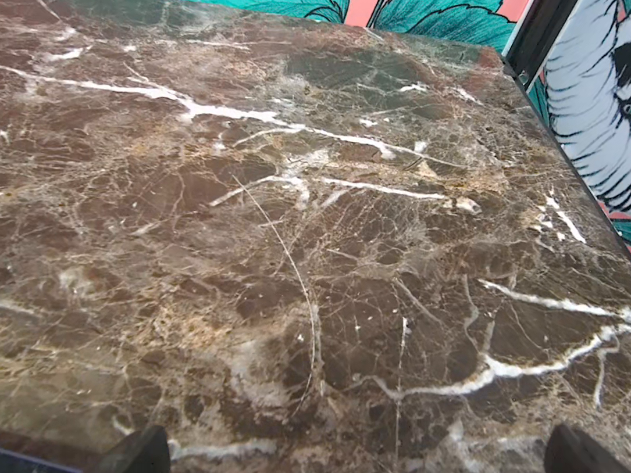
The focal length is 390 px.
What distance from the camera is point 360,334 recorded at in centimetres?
18.8

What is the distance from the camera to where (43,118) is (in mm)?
244

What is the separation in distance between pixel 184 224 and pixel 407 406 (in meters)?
0.139

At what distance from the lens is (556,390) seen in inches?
7.15

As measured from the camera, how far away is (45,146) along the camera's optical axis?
0.763 feet

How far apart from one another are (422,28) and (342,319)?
1.188 ft

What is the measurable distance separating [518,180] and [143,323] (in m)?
0.253

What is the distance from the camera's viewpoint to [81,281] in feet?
0.616

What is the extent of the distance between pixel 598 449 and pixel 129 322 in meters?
0.172

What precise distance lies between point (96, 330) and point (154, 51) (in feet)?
0.691

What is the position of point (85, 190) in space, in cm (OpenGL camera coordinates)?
(-11.9, 2.3, -21.8)

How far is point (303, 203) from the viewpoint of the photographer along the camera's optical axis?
232mm

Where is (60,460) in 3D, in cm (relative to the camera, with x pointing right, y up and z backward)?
(-8.8, -7.2, -14.7)

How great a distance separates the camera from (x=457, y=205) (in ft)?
0.815

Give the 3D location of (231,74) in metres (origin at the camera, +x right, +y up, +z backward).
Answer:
(-0.062, 0.114, -0.299)

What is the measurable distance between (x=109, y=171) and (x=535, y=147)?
0.304m

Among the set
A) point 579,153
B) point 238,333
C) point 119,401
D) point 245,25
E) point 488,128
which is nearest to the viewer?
point 119,401

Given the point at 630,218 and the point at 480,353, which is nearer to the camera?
the point at 480,353

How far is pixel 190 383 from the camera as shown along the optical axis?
0.167 meters

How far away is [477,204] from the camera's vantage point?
0.252 m

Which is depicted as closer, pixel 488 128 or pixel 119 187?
pixel 119 187

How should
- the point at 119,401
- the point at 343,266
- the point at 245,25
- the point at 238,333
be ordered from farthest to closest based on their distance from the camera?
the point at 245,25 → the point at 343,266 → the point at 238,333 → the point at 119,401
